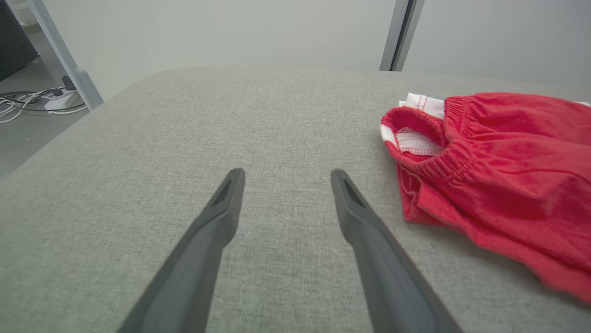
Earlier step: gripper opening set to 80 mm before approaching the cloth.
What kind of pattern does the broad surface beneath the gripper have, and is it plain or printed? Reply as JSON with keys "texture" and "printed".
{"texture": "fine speckled", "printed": false}
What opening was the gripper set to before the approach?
80 mm
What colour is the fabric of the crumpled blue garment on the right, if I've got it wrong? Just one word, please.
Red
Which one is closer up, the spot at (133, 75) or the shorts near (492, 169)?
the shorts near (492, 169)
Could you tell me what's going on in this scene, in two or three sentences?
Two gripper fingers reach over a wide, mostly empty surface, with nothing held between them. A crumpled piece of clothing lies off to the right, and pale panels stand behind. Some cables are visible on the floor at the upper left.
The spot at (496, 168) is less than 30 cm from camera, true?
yes
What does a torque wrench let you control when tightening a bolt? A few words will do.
How tightly it's turned
